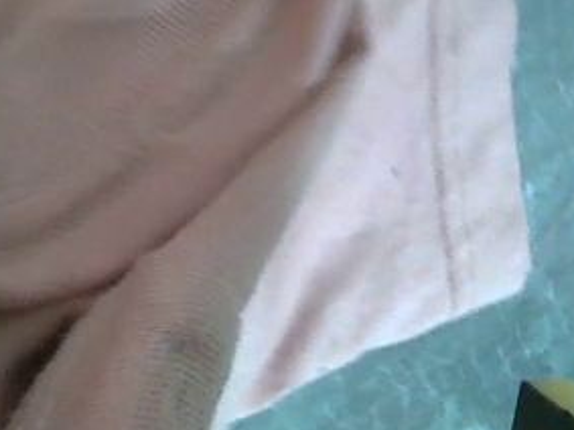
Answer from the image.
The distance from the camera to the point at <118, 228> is 0.136 metres.
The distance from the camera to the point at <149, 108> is 0.140 metres.
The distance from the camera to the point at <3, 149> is 0.125 metres.
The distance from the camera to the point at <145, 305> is 0.121 metres.
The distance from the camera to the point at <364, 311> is 0.217 metres.
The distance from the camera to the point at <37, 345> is 0.129 metres.
